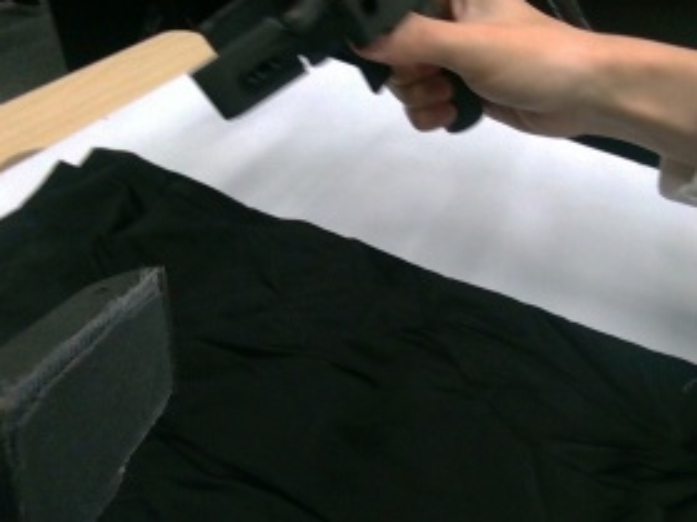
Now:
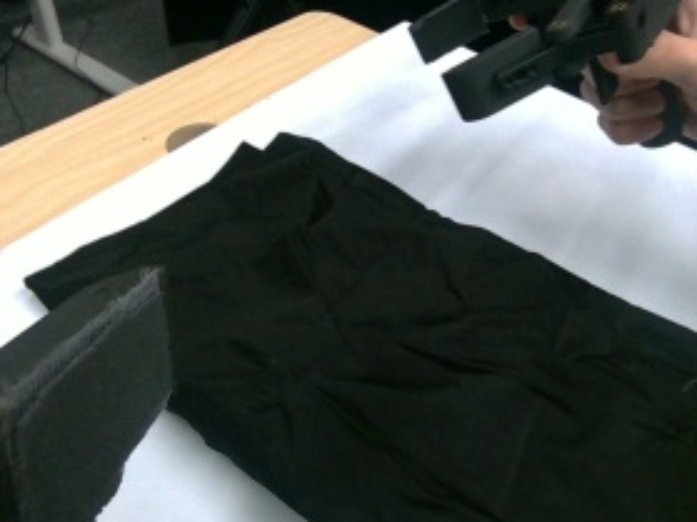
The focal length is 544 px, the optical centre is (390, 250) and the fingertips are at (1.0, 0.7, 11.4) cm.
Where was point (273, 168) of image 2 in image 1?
[86, 183]
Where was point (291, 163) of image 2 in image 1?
[103, 176]
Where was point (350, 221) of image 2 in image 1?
[160, 226]
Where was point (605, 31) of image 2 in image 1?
[338, 17]
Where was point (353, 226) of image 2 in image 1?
[162, 230]
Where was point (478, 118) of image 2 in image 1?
[236, 116]
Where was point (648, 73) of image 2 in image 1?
[407, 58]
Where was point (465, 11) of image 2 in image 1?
[257, 8]
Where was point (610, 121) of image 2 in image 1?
[409, 110]
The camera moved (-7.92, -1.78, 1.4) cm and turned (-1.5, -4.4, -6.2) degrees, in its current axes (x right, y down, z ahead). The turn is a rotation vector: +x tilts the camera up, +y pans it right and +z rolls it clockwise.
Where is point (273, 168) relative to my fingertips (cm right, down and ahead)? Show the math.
In image 1: (86, 183)
Lens distortion: small
Without the rotation = (86, 183) rotated by (1.5, 4.4, 6.2) degrees = (147, 142)
Parallax in x = 147 - 273 = -126 px
Pixels from centre = 147 - 390 = -243 px
Depth = (focal length × move right - pixels from centre × move ahead) / parallax = (544 × (-7.92) - (-243) × 1.4) / (-126) = (-4308.48 - (-340.2)) / (-126) = -3968.28 / (-126) = 31.5 cm
Right of the camera = (x - centre x) × depth / focal length = (273 - 390) × 31.5 / 544 = -6.8 cm
Down from the camera = (y - centre y) × depth / focal length = (168 - 250) × 31.5 / 544 = -4.7 cm
Offset = (right, down, depth) - fingertips = (-6.8, -4.7, 31.5) - (1.0, 0.7, 11.4) = (-7.8, -5.4, 20.1) cm
Between the fingers? no
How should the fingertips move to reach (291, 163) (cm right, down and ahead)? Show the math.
In image 1: (103, 176)
Lens distortion: small
Without the rotation = (103, 176) rotated by (1.5, 4.4, 6.2) degrees = (163, 137)
Parallax in x = 163 - 291 = -128 px
Pixels from centre = 163 - 390 = -227 px
Depth = (focal length × move right - pixels from centre × move ahead) / parallax = (544 × (-7.92) - (-227) × 1.4) / (-128) = (-4308.48 - (-317.8)) / (-128) = -3990.68 / (-128) = 31.2 cm
Right of the camera = (x - centre x) × depth / focal length = (291 - 390) × 31.2 / 544 = -5.7 cm
Down from the camera = (y - centre y) × depth / focal length = (163 - 250) × 31.2 / 544 = -5.0 cm
Offset = (right, down, depth) - fingertips = (-5.7, -5.0, 31.2) - (1.0, 0.7, 11.4) = (-6.7, -5.7, 19.8) cm
Between the fingers? no
